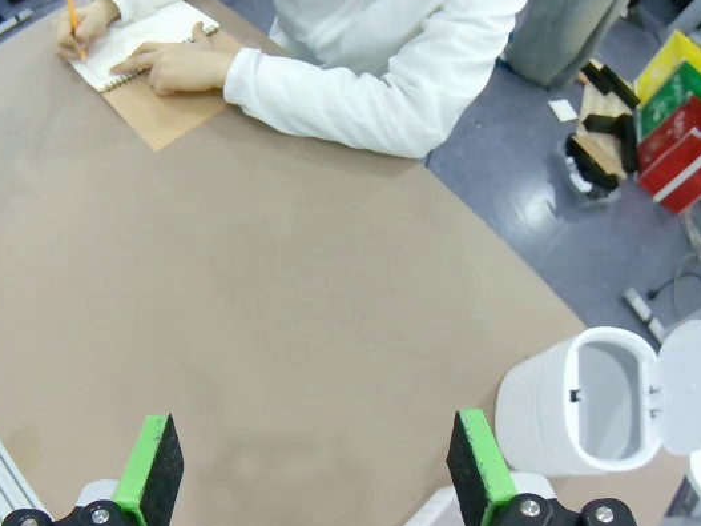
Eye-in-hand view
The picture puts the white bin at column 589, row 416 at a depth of 19.1 inches.
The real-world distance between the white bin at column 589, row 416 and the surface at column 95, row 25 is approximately 32.6 inches.
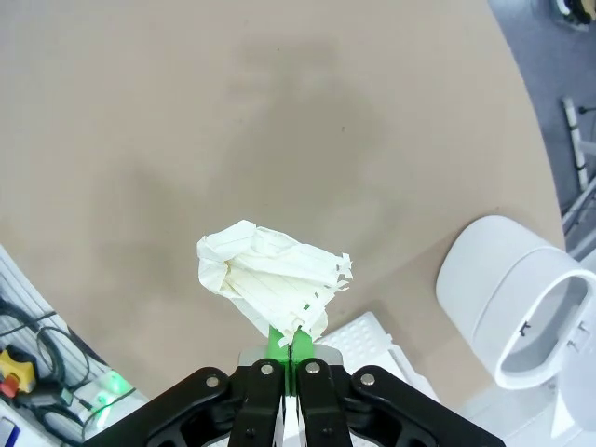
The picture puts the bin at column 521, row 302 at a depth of 8.9 inches.
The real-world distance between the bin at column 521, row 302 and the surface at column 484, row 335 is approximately 2.1 inches.
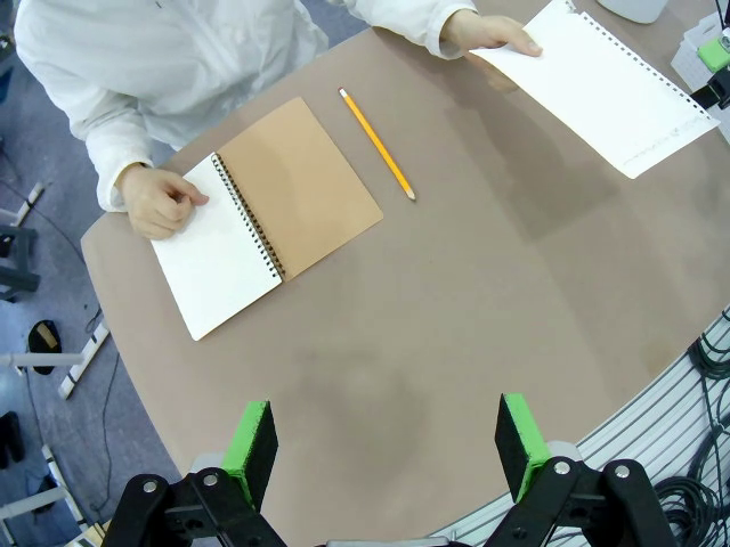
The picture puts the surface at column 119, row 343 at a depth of 20.1 inches.
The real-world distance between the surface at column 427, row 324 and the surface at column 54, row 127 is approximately 90.0 inches.
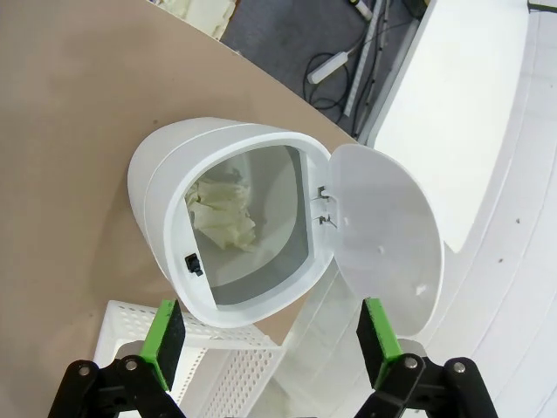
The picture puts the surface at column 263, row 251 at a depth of 11.7 inches.
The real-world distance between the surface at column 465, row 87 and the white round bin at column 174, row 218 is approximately 26.5 inches.
